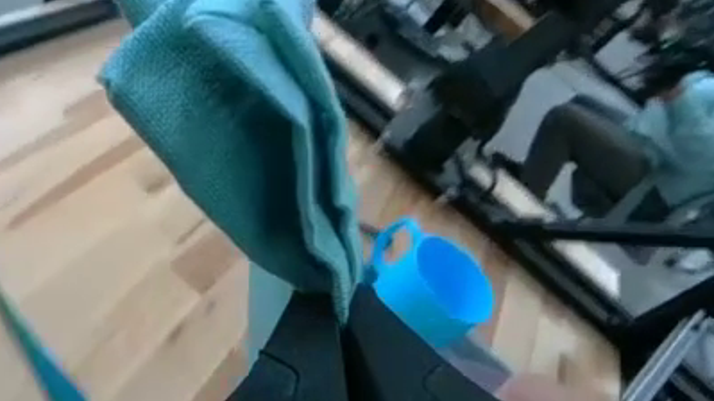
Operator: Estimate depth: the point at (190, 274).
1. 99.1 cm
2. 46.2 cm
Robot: 2
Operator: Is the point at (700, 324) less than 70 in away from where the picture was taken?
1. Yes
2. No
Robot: 1
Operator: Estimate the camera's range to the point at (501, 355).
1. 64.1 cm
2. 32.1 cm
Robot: 1
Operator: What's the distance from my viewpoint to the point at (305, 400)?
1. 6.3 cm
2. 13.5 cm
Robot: 1
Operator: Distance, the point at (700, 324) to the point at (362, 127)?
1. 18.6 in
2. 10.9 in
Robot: 1
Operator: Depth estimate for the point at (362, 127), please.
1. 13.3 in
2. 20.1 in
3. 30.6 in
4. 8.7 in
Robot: 3
